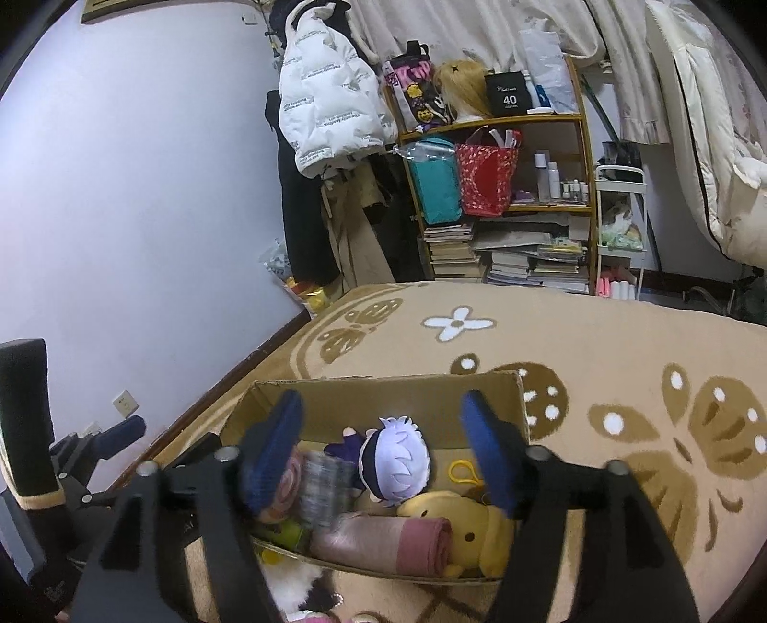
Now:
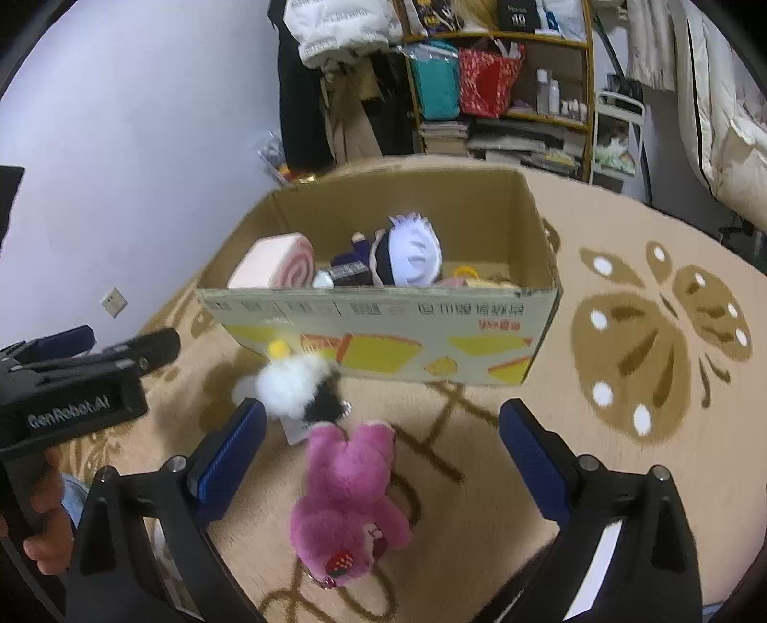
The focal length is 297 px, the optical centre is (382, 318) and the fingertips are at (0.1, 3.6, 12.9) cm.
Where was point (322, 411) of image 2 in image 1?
[314, 607]
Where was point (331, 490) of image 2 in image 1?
out of view
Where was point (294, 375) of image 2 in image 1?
[286, 585]
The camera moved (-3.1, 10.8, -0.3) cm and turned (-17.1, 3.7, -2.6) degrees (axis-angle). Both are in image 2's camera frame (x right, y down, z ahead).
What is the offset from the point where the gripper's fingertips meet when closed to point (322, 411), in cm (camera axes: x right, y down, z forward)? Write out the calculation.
Match in image 1: (314, 607)
Lens distortion: too large to triangulate
Depth by eye ≈ 20.6 cm
Right of the camera ≈ -4.4 cm
Down from the camera ≈ 6.8 cm
From the fingertips = (right, down, depth) − fingertips = (-4.4, 6.8, 20.6) − (0.1, 3.6, 12.9) = (-4.5, 3.2, 7.7) cm
Would the fingertips close on that exact spot? no
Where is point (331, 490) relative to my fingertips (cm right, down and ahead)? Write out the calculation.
Match in image 1: out of view, so can't triangulate
Depth by eye ≈ 15.2 cm
Right of the camera ≈ -3.0 cm
Down from the camera ≈ 10.2 cm
From the fingertips = (right, down, depth) − fingertips = (-3.0, 10.2, 15.2) − (0.1, 3.6, 12.9) = (-3.1, 6.6, 2.3) cm
Would the fingertips close on that exact spot? no
